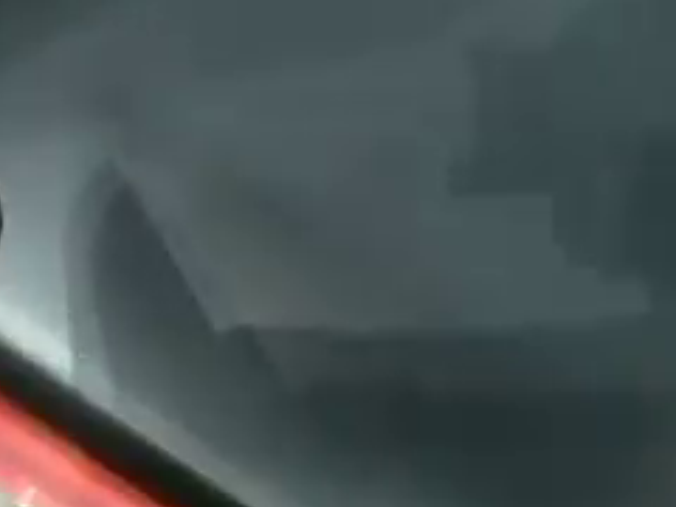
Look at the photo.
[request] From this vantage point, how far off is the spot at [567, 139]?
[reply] 160 mm
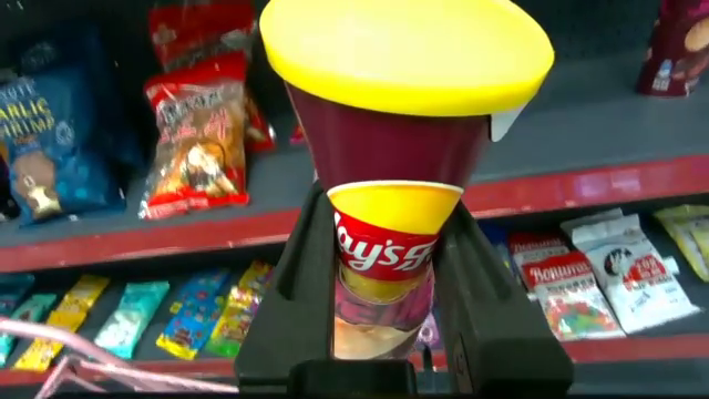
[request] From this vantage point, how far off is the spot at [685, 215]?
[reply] 801 mm
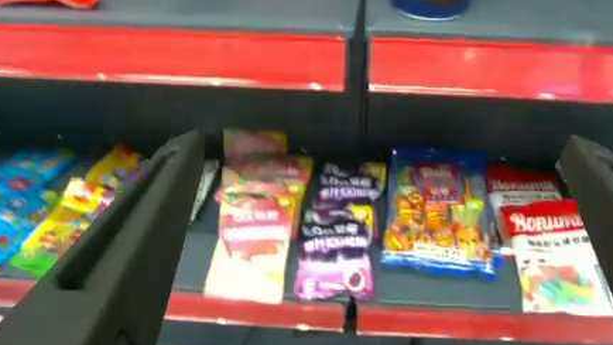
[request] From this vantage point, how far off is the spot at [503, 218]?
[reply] 664 mm
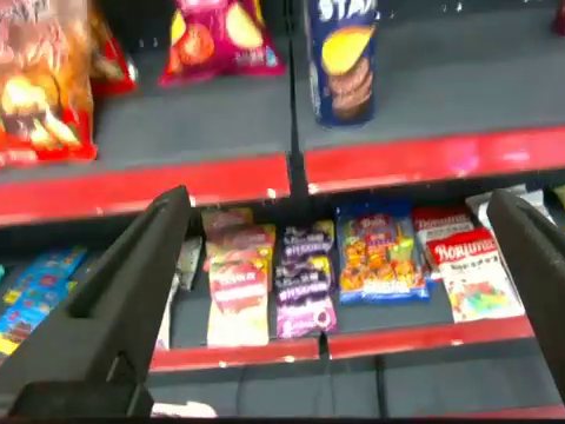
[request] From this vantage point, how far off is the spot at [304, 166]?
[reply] 385 mm
